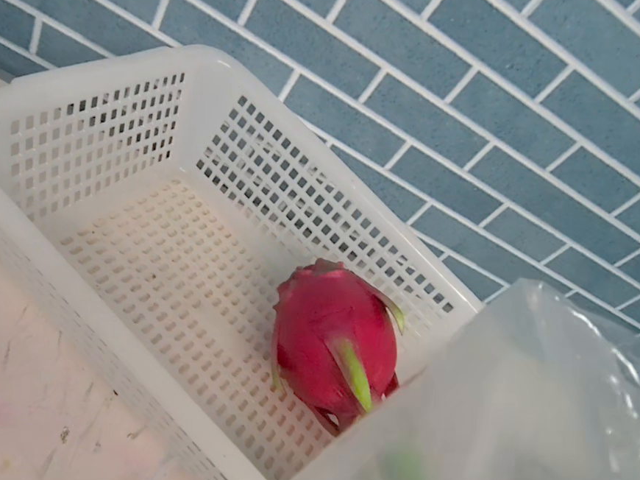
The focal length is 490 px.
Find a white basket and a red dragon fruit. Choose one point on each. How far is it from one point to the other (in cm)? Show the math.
White basket: at (159, 192), depth: about 43.3 cm
Red dragon fruit: at (335, 339), depth: about 33.5 cm
Gap across the image: about 17.4 cm
Depth gap = 43.3 - 33.5 = 9.8 cm
Straight-line distance = sqrt(gap across the image^2 + depth gap^2) = sqrt(17.4^2 + 9.8^2) = 20.0 cm
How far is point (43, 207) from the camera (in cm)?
35.9
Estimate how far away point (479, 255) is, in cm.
55.0
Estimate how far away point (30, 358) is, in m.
0.311
